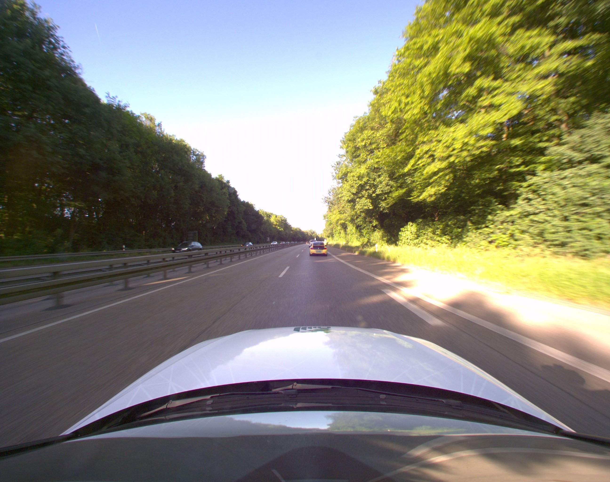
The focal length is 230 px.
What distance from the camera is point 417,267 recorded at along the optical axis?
12708 mm

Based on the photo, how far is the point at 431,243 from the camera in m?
17.9

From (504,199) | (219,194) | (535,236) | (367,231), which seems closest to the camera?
(535,236)

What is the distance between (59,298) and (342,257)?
58.3 ft

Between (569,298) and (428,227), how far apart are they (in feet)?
44.8

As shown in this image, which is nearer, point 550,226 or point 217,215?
point 550,226

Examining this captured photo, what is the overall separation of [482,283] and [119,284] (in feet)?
44.8

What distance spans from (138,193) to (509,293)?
107 ft

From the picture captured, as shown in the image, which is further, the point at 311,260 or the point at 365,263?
the point at 311,260

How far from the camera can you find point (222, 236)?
61.0 meters

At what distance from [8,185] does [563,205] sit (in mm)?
36119

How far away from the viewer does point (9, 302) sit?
4412 millimetres

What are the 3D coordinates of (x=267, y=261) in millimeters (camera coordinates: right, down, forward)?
(-3150, 1577, 17053)

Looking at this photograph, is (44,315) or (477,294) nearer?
(44,315)

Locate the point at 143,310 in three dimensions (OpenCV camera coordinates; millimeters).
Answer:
(-3744, 1574, 5163)

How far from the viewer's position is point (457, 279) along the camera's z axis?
8.67 m

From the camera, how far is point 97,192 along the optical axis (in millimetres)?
21254

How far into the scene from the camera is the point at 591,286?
5138mm

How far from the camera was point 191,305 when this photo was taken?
18.2 ft

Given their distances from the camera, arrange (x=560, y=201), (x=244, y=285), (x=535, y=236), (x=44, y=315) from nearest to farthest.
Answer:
(x=44, y=315), (x=244, y=285), (x=560, y=201), (x=535, y=236)

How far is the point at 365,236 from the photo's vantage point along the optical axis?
39.0 m

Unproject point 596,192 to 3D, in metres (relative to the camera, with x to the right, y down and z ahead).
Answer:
(9.53, -1.53, 7.56)

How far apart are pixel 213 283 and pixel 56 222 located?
132ft
